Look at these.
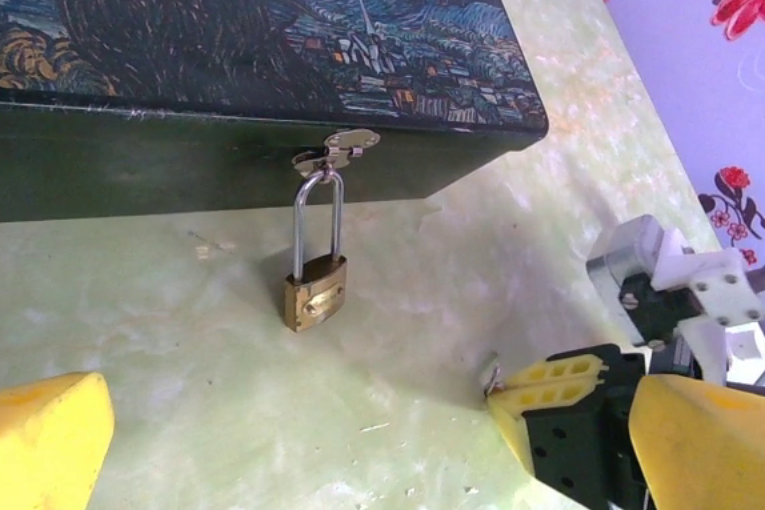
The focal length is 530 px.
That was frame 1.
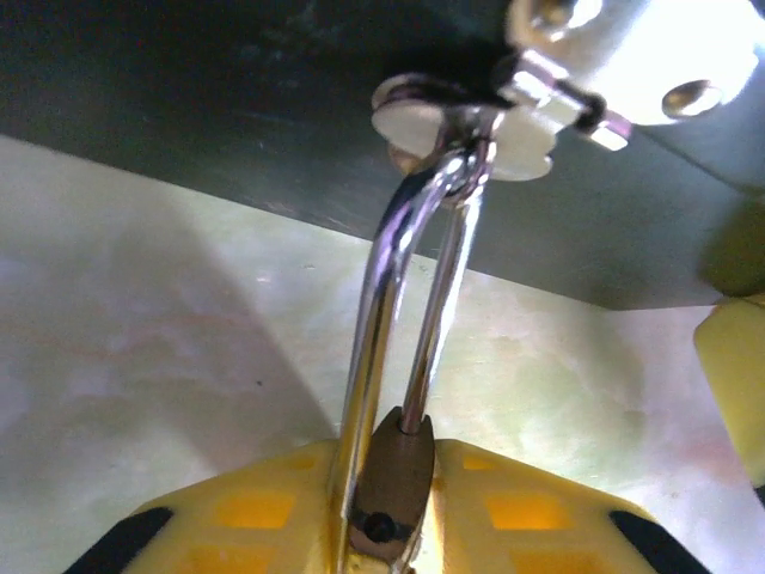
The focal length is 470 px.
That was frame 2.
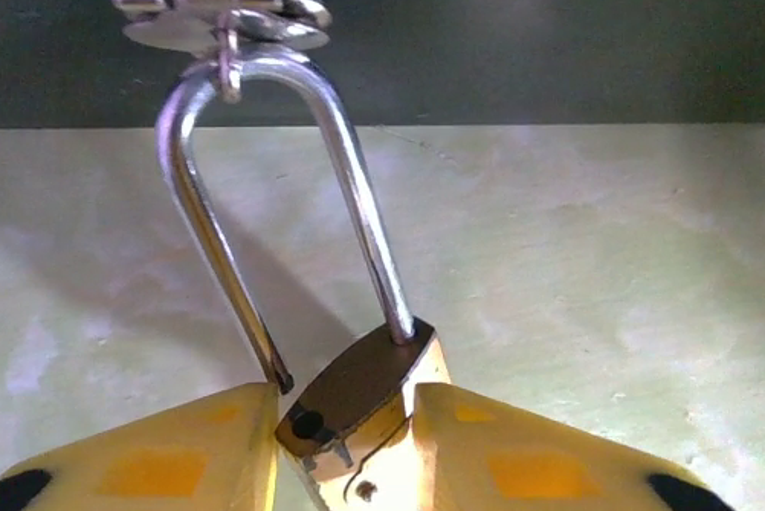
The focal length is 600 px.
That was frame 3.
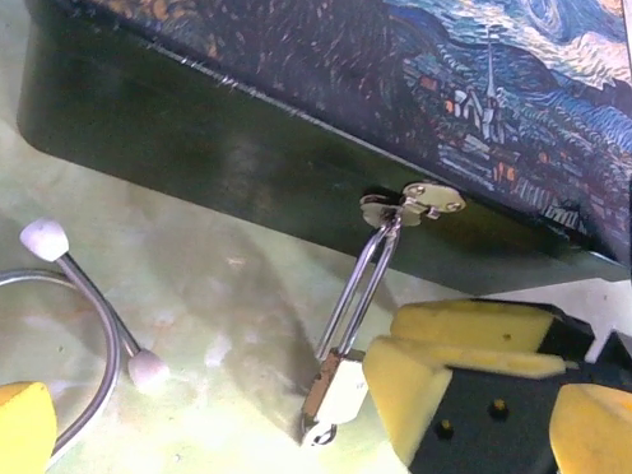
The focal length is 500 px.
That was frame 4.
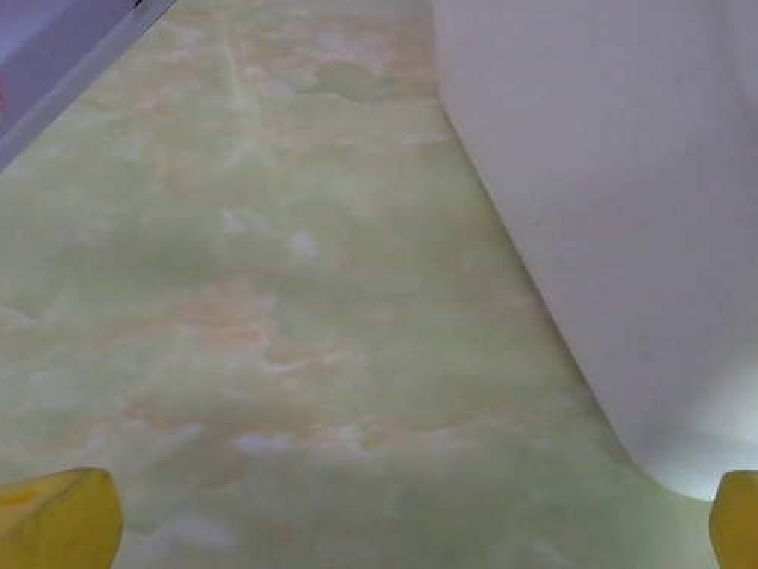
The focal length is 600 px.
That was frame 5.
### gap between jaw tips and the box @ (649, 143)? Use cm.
It measures 6.5 cm.

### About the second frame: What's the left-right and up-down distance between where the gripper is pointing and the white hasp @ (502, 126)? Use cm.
Translate 1.3 cm to the right and 6.2 cm up.

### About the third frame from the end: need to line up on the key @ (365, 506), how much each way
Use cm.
0.4 cm to the right and 1.9 cm down, roughly.

